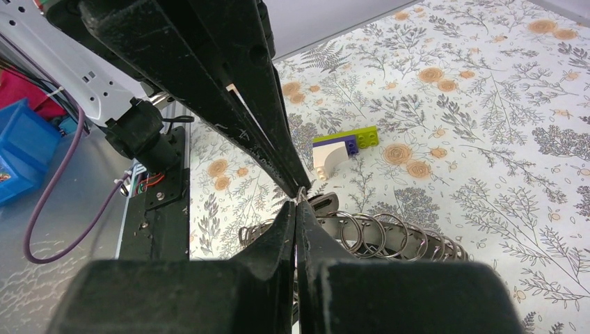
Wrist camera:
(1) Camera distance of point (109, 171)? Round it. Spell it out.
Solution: Sixty-three centimetres.
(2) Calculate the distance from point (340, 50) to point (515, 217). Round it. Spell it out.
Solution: Forty-seven centimetres.
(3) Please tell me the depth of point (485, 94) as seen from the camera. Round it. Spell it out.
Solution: Forty-five centimetres.
